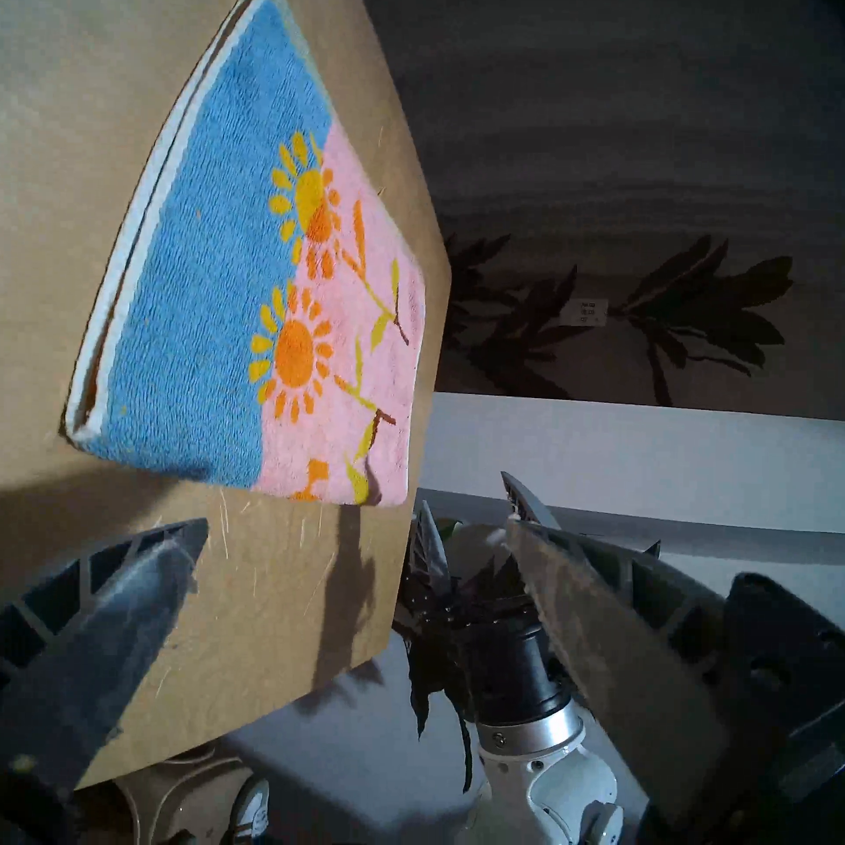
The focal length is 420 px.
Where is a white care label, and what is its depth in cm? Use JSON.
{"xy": [581, 311], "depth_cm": 115.2}
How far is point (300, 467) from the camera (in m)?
0.280
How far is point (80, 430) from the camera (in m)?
0.145
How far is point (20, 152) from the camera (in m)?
0.121
